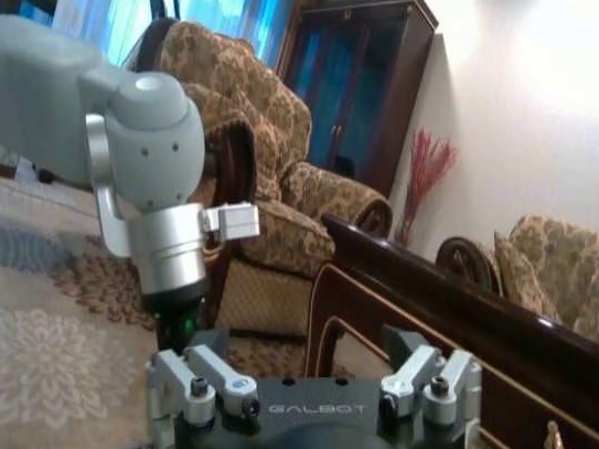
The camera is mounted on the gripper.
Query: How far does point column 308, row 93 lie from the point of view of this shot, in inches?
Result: The camera is 151.9 inches from point column 308, row 93.
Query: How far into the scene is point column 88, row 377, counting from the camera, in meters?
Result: 0.890 meters or so.
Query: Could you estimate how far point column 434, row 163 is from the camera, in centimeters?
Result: Looks like 294.3 centimeters.
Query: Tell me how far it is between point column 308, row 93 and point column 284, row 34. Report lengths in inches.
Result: Estimated: 27.6 inches.
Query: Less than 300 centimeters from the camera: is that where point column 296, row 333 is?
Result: Yep
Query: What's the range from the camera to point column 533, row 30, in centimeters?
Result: Close to 267.9 centimeters.
